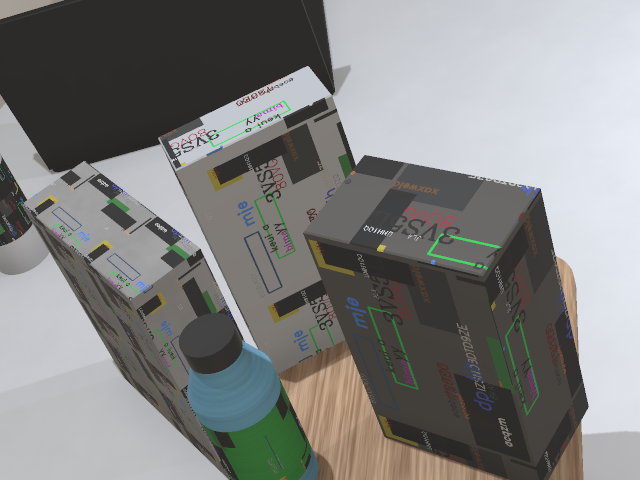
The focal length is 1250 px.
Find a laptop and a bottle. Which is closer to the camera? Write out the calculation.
Laptop: at (146, 67), depth ≈ 125.8 cm
Bottle: at (243, 404), depth ≈ 63.8 cm
Comparison: 63.8 < 125.8
Closer: bottle
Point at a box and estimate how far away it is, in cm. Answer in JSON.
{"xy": [131, 286], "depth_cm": 85.0}
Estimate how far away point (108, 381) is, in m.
1.098
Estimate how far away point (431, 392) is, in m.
0.644
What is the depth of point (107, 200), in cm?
93.0
